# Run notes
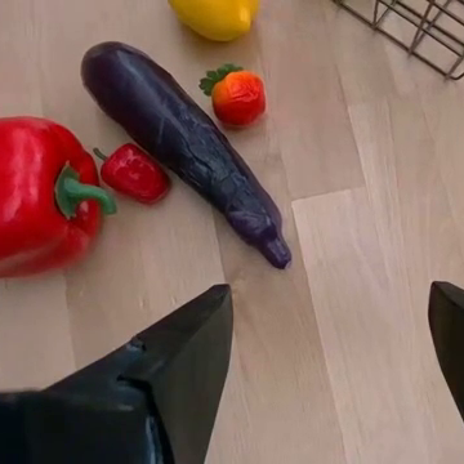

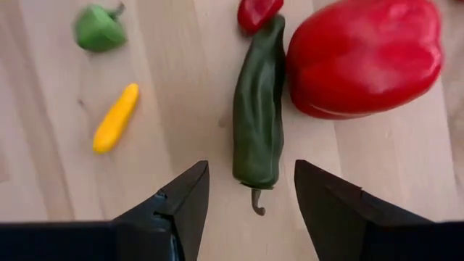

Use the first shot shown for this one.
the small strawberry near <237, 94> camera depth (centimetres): 24
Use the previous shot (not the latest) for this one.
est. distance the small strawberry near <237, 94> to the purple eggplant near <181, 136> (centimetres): 4
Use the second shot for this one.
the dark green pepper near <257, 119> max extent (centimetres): 15
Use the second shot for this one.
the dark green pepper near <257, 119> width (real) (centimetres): 3
